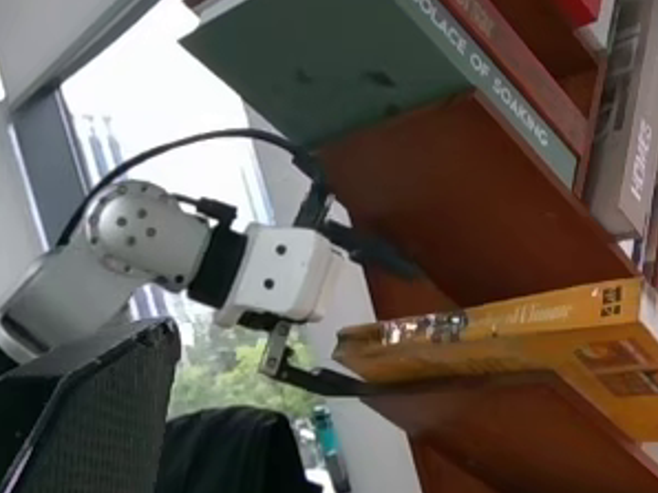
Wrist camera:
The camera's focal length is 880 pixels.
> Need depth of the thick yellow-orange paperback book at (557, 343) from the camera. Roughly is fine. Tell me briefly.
Maybe 0.47m.
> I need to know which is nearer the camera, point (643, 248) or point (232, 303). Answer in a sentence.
It looks like point (232, 303) is nearer.
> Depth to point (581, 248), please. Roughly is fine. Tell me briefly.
About 0.59m.
